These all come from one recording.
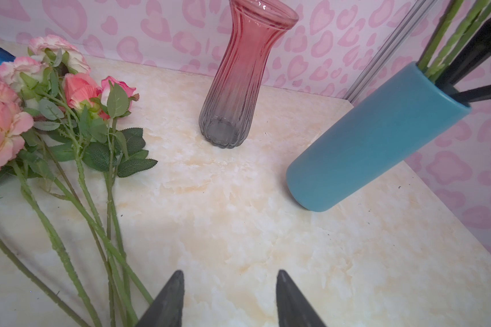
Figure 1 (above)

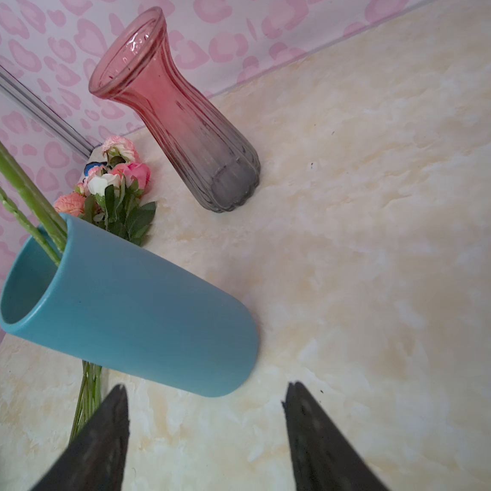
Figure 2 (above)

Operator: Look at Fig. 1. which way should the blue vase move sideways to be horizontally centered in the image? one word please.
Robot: Left.
